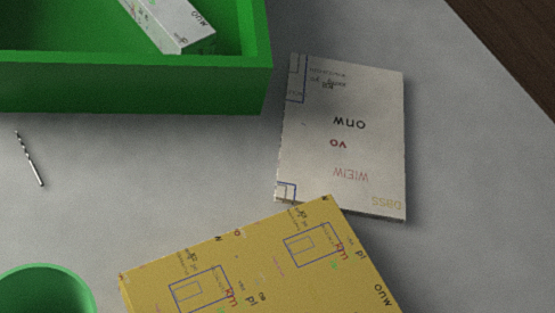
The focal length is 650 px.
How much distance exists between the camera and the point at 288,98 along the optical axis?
66.0 cm

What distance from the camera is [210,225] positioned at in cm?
57.9

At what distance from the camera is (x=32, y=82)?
57.0 centimetres

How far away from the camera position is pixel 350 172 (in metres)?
0.625

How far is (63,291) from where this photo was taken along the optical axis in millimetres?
462

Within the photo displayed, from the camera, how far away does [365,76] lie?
0.693 m

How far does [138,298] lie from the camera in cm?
49.8

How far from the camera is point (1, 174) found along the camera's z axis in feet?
1.862

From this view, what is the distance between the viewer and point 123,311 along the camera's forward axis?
52.4cm

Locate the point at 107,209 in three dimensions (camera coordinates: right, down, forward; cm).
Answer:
(-15.0, 4.7, 56.9)
